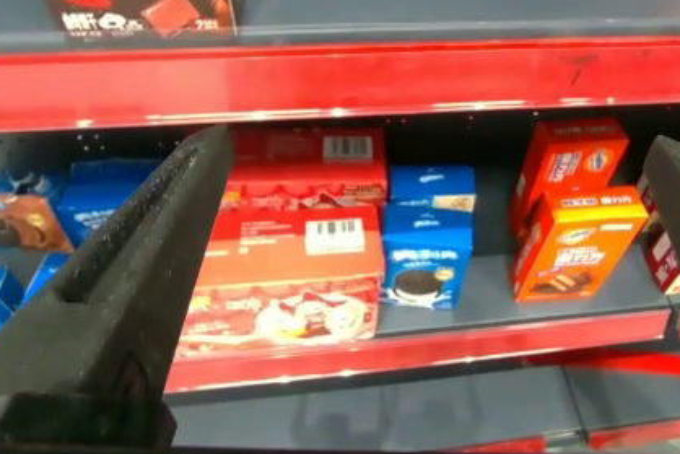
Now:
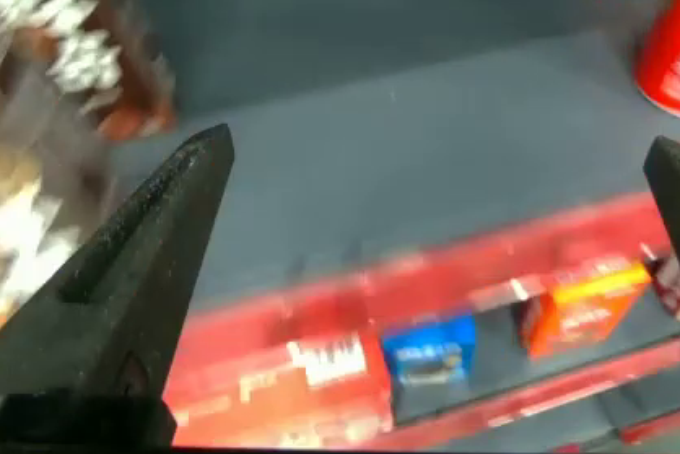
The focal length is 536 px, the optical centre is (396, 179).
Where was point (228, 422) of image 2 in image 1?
[225, 270]
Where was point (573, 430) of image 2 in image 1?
[541, 423]
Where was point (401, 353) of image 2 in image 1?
[397, 254]
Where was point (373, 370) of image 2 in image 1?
[370, 249]
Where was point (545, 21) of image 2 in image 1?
out of view
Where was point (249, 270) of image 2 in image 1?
[303, 23]
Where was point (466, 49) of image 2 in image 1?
out of view
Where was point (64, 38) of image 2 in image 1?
out of view
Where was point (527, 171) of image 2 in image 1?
[563, 4]
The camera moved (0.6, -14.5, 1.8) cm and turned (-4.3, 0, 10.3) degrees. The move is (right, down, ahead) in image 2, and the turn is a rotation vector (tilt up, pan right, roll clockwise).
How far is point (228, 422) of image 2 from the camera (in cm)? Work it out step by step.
In image 1: (225, 270)
Lens distortion: small
With the camera's turn undone = (225, 270) rotated by (4.3, 0, -10.3) degrees = (242, 258)
Parallax in y = 258 − 422 = -164 px
Pixels from centre = 258 − 179 = 79 px
Depth = (focal length × move down − pixels from centre × move ahead) ÷ parallax = (536 × (-14.5) − 79 × 1.8) ÷ (-164) = (-7772 − 142.2) ÷ (-164) = -7914.2 ÷ (-164) = 48.3 cm
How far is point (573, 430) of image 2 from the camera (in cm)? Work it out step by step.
In image 1: (541, 423)
Lens distortion: small
With the camera's turn undone = (541, 423) rotated by (4.3, 0, -10.3) degrees = (573, 348)
Parallax in y = 348 − 430 = -82 px
Pixels from centre = 348 − 179 = 169 px
Depth = (focal length × move down − pixels from centre × move ahead) ÷ parallax = (536 × (-14.5) − 169 × 1.8) ÷ (-82) = (-7772 − 304.2) ÷ (-82) = -8076.2 ÷ (-82) = 98.5 cm
